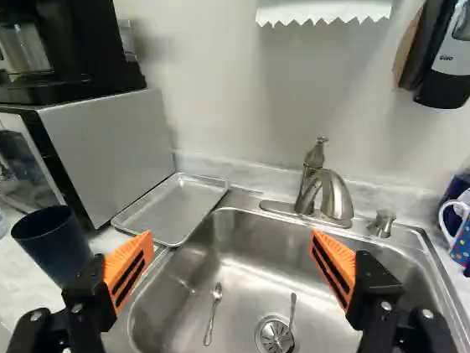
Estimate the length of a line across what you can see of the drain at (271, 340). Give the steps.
Actual size: about 9.9 cm
Edges: (257, 343), (294, 336)
Size in pixels = sqrt((294 - 257)^2 + (343 - 336)^2) = 38 px
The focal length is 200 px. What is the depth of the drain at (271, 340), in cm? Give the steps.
Distance = focal length * actual size / size in pixels = 200 * 9.9 / 38 = 52.1 cm
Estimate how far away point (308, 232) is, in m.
0.559
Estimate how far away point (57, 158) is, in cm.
39.4
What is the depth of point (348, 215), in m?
0.323
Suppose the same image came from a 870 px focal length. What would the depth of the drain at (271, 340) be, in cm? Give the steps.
Distance = focal length * actual size / size in pixels = 870 * 9.9 / 38 = 226.7 cm
